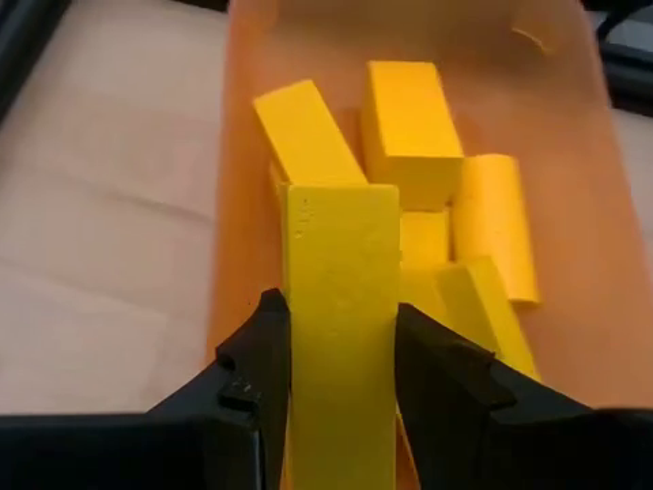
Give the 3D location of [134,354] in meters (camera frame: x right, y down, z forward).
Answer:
(-0.079, 0.045, 0.174)

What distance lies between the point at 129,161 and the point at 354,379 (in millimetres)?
159

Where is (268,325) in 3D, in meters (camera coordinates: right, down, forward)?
(-0.012, 0.016, 0.088)

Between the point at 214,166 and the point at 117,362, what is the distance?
0.313 ft

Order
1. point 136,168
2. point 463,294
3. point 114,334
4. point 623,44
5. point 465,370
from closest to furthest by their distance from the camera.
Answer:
point 465,370 → point 463,294 → point 114,334 → point 136,168 → point 623,44

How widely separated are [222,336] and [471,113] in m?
0.160

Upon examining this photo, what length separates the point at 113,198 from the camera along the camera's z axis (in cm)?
19.5

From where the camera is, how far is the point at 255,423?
0.059 meters

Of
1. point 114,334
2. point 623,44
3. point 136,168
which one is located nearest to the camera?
point 114,334

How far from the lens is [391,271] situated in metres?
0.099

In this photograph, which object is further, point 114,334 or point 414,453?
point 114,334

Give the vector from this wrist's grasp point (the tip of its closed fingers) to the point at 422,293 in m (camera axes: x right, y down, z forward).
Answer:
(0.029, -0.004, 0.042)

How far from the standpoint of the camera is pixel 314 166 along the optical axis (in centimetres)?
15.5

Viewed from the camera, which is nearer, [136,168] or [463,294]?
[463,294]

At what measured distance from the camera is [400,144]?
0.160 metres

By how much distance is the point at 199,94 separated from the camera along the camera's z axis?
0.215 m

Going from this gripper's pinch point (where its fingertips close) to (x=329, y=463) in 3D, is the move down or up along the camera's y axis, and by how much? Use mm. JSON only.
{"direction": "down", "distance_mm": 29}

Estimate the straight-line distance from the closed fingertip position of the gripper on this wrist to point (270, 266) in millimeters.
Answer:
84

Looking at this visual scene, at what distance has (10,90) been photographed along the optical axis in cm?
20.1

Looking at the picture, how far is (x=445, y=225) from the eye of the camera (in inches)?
7.06

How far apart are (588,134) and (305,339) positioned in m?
0.199

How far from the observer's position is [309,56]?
0.213m

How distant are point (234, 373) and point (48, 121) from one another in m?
0.199

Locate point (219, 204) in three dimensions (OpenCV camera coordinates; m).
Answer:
(-0.049, -0.018, 0.198)

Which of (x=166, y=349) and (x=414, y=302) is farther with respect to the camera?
(x=166, y=349)

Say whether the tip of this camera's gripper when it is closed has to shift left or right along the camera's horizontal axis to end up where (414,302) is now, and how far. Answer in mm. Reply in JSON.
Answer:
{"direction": "right", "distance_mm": 26}

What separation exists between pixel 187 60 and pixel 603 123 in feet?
0.691
